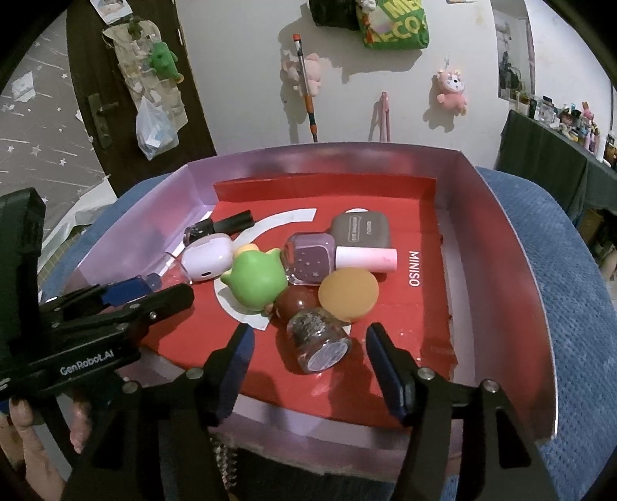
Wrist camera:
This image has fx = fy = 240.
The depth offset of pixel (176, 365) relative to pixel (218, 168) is -4.4 inches.
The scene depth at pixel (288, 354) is 5.4 inches.
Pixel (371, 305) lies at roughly 5.2 inches from the camera.
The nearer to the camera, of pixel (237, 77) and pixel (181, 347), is pixel (181, 347).
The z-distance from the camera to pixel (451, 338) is 4.8 inches.
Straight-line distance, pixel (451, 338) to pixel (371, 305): 2.3 inches.
